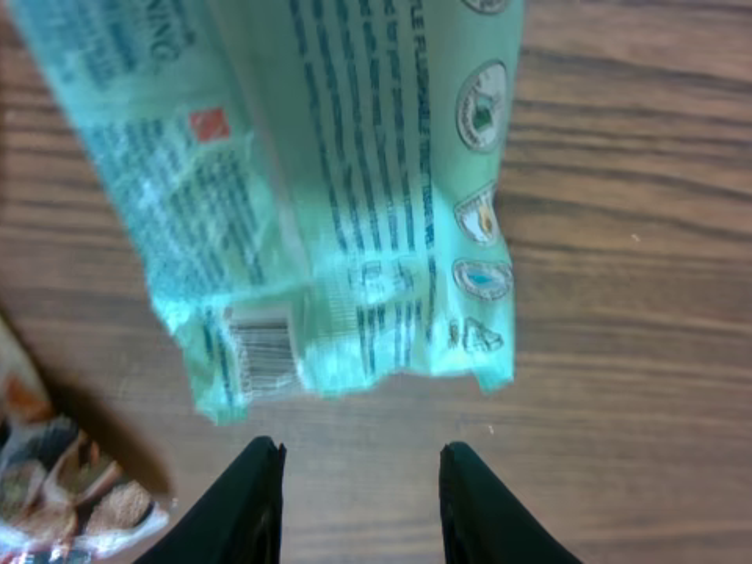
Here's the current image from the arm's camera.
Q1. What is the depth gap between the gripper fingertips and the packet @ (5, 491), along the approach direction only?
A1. Approx. 1.8 centimetres.

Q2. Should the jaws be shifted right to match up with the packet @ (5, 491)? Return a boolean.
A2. false

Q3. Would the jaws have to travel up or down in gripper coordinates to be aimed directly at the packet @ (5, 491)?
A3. Down.

